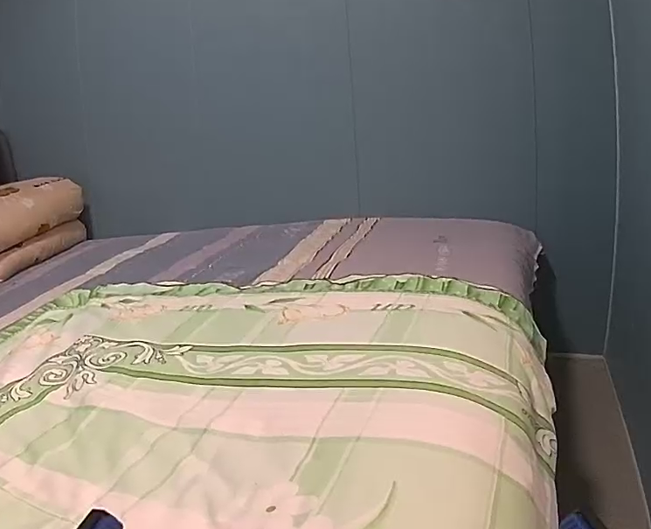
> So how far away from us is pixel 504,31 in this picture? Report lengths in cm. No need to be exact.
153cm, roughly.
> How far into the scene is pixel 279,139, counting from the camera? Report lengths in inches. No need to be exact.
Around 74in.
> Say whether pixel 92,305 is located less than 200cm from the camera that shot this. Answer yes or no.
yes
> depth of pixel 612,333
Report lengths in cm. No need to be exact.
About 157cm from the camera.
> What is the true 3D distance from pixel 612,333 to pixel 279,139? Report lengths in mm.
Around 1314mm, point to point.
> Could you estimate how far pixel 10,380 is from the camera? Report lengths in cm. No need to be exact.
72cm or so.
